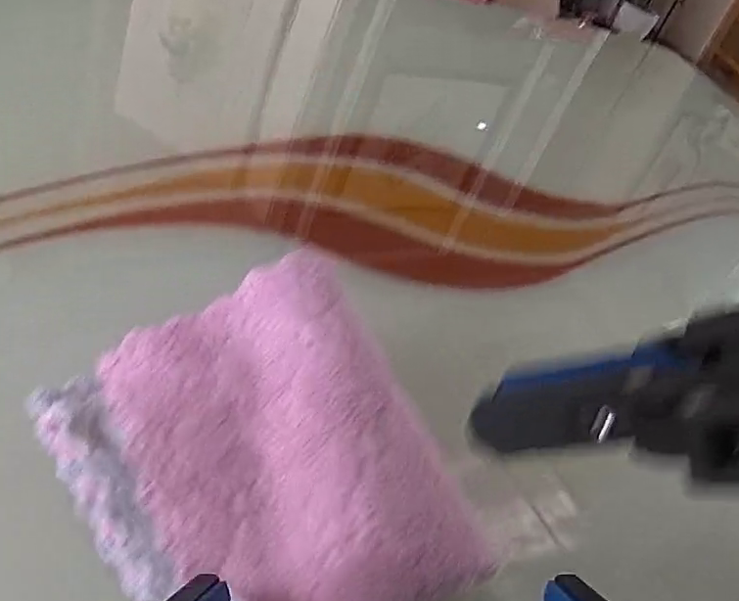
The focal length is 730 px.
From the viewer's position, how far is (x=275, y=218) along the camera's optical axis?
14.02 inches

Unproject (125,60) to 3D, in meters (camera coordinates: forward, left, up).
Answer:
(0.438, 0.154, 0.158)

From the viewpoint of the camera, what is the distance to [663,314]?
0.421 meters

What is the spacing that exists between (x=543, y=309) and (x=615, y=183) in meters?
0.211

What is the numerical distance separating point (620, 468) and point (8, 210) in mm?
296

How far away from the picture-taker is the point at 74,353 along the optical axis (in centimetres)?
25.7

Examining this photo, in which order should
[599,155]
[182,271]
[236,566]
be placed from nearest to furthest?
[236,566]
[182,271]
[599,155]

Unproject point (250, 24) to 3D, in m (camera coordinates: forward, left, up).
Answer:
(0.534, 0.090, 0.214)

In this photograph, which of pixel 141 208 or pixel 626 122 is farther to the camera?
pixel 626 122

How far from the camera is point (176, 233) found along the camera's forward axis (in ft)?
1.069

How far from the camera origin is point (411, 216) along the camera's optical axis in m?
0.399

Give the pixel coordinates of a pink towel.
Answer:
(282, 444)

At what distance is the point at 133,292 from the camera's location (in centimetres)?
29.0

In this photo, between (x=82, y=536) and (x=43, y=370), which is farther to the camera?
(x=43, y=370)

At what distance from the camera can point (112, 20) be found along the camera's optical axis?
1.571 feet

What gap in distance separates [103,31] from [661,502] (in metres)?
0.445

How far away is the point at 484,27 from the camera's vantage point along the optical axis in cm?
72.8

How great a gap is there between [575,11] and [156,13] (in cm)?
248.2
